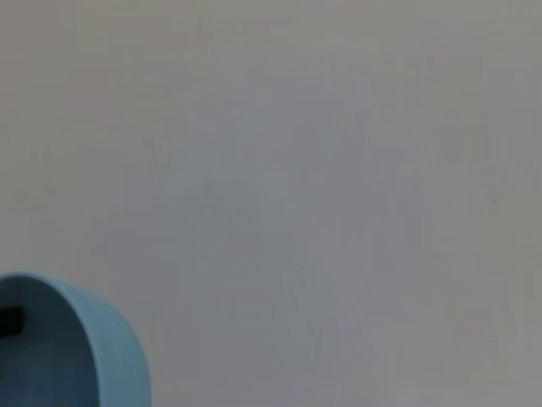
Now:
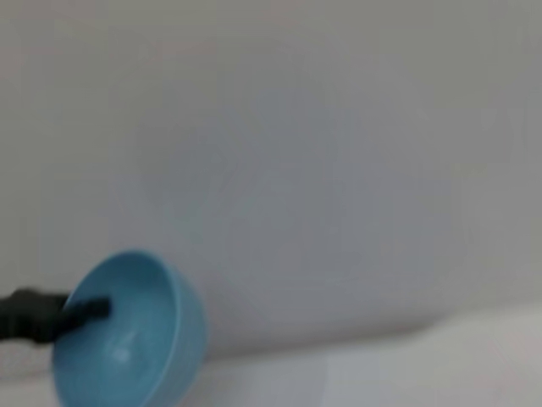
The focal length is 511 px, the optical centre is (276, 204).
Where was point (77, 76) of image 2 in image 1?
[51, 184]
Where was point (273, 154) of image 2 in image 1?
[220, 290]
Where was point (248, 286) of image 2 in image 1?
out of view
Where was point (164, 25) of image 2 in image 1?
[148, 157]
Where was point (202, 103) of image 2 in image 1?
[164, 229]
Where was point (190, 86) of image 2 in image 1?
[157, 213]
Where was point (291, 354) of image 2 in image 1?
out of view
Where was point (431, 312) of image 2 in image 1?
out of view
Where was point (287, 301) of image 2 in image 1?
out of view
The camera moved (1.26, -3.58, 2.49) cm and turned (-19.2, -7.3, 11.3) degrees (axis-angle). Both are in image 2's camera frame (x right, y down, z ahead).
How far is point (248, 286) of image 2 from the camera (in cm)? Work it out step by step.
In image 1: out of view, so can't triangulate
Depth ≈ 56.5 cm
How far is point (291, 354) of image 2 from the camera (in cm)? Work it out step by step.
In image 1: out of view, so can't triangulate
Depth ≈ 60.8 cm
